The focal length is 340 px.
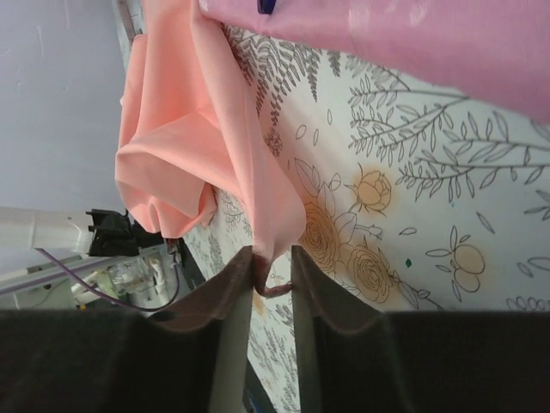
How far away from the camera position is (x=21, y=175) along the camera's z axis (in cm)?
78.0

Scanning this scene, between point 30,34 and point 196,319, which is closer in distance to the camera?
point 196,319

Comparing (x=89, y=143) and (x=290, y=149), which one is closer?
(x=290, y=149)

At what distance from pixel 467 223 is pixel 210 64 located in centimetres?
16.4

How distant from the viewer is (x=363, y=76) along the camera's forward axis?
12.7 centimetres

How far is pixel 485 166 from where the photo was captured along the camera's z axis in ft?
0.309

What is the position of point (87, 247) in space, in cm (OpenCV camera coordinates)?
(-33.1, 6.5, 58.9)

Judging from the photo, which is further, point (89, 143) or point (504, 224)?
point (89, 143)

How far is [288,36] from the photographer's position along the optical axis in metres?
0.151

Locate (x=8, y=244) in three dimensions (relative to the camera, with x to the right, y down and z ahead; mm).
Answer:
(-418, 54, 522)

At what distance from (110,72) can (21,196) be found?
14.46 inches

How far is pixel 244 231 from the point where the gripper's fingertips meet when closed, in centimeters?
13.9

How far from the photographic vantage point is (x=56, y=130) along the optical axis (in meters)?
0.771

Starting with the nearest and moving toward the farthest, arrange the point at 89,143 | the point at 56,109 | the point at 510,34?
1. the point at 510,34
2. the point at 56,109
3. the point at 89,143

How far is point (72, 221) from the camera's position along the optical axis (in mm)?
567

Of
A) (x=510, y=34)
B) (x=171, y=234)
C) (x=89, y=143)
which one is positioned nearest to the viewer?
(x=510, y=34)

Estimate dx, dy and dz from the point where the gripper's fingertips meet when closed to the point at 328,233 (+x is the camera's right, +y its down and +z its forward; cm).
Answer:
(2.9, -0.7, 2.5)

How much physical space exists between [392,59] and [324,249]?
0.105m

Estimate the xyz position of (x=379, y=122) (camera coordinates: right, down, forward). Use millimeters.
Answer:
(39, -33, 125)

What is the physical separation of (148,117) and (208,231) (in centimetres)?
15.9

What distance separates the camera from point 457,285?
0.369 ft

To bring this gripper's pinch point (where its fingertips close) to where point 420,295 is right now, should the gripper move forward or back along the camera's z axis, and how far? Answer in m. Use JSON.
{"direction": "back", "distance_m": 0.021}

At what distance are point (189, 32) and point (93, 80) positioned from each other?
64.0 centimetres

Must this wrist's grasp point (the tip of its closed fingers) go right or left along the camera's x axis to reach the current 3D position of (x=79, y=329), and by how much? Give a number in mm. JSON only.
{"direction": "left", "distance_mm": 18}

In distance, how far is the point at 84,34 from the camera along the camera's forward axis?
705 mm

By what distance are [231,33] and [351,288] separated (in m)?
0.175

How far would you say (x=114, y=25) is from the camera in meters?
0.720
